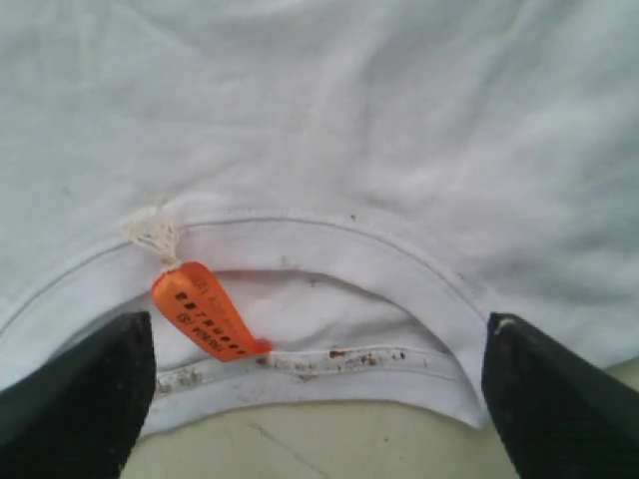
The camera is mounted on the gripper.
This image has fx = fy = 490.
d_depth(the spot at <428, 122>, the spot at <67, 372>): 7 cm.
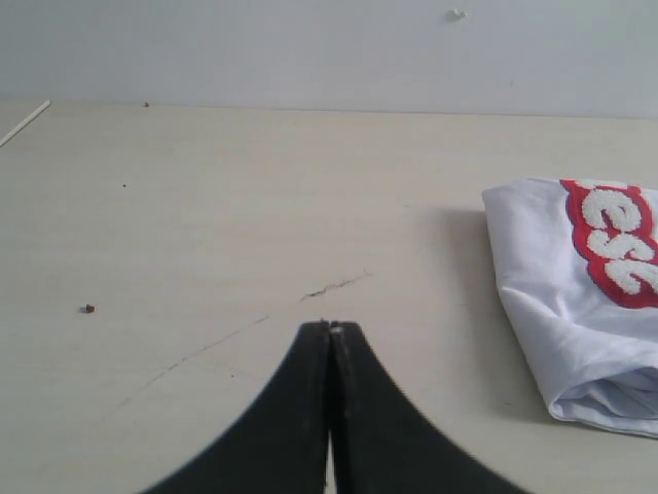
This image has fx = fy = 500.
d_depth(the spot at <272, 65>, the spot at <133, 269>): 23 cm.
